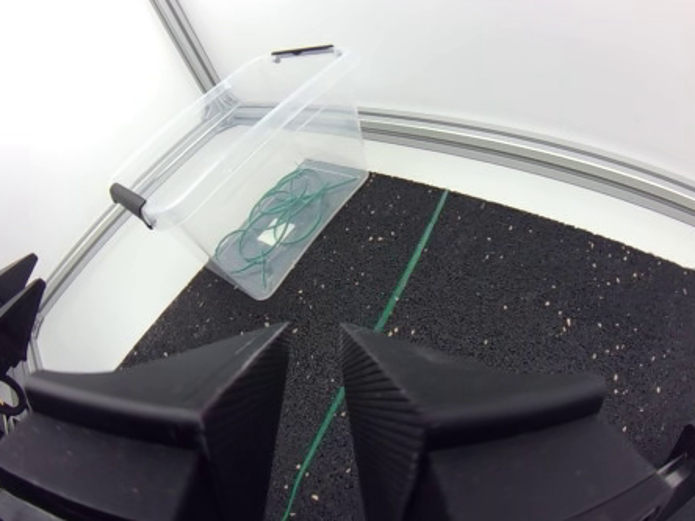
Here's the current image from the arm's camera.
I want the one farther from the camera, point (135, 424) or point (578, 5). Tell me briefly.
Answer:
I'd go with point (578, 5).
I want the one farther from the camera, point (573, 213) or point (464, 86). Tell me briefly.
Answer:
I'd go with point (464, 86).
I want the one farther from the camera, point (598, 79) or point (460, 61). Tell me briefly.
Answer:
I'd go with point (460, 61).
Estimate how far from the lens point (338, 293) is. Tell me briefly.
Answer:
It's roughly 37.5 cm from the lens.
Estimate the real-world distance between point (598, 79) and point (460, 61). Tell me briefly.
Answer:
~18.3 cm
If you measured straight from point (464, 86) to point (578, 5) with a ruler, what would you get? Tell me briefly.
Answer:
It's about 20.7 cm.
